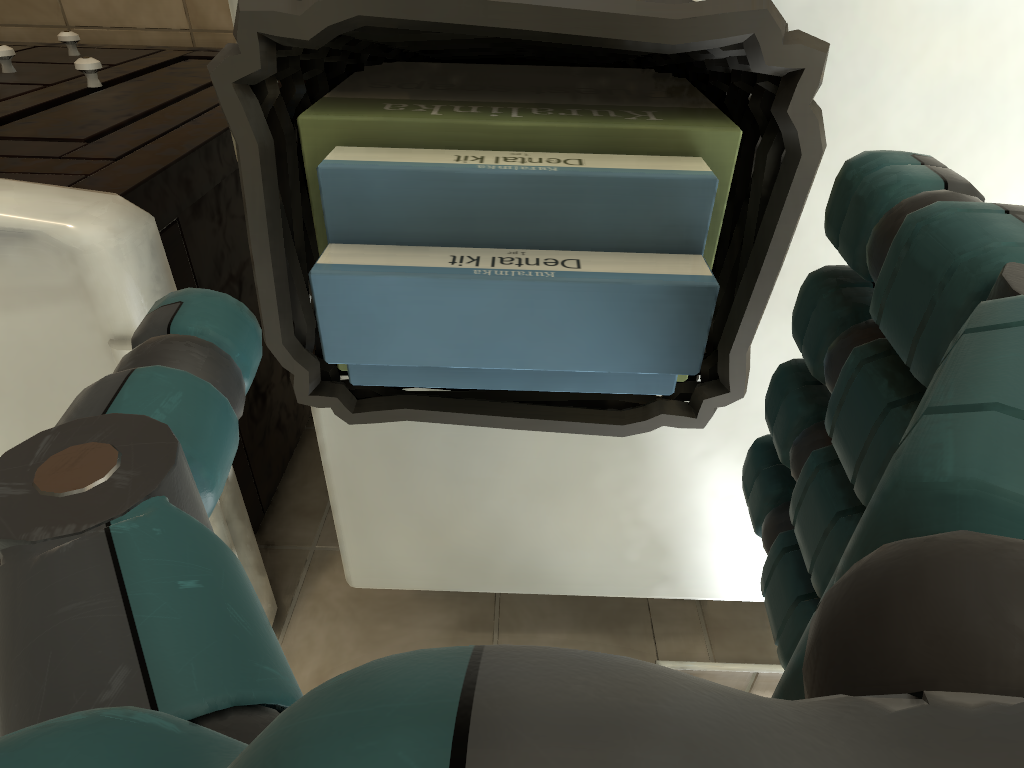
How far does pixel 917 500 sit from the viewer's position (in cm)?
5.5

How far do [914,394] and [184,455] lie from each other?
13.3 centimetres

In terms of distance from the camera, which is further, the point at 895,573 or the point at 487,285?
the point at 487,285

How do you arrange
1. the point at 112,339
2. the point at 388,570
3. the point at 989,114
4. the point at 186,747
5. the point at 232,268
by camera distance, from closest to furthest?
1. the point at 186,747
2. the point at 989,114
3. the point at 112,339
4. the point at 388,570
5. the point at 232,268

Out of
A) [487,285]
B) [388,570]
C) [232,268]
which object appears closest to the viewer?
[487,285]

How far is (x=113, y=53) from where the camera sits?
0.915 metres

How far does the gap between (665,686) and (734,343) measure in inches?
8.20

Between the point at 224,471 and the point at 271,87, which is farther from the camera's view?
the point at 271,87

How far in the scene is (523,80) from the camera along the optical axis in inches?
9.27

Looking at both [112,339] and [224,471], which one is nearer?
[224,471]

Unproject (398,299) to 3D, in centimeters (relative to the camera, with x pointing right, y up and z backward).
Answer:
(-3.1, 2.3, -17.2)

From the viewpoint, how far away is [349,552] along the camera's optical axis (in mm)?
466

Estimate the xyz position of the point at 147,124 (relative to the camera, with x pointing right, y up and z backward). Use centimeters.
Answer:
(-34.2, 24.3, -59.2)

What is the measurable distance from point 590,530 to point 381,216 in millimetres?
320

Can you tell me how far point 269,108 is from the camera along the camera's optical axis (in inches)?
7.85

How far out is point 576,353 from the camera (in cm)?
18.0

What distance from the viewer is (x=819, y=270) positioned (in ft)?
0.527

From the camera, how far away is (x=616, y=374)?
208 mm

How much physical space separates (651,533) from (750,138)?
300 mm

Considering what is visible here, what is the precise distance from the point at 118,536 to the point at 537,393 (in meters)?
0.181

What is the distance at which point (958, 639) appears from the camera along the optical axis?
4.4 cm

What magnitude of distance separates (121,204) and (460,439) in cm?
24.5

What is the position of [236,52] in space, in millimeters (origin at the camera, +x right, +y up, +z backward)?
(-78, 94, -179)
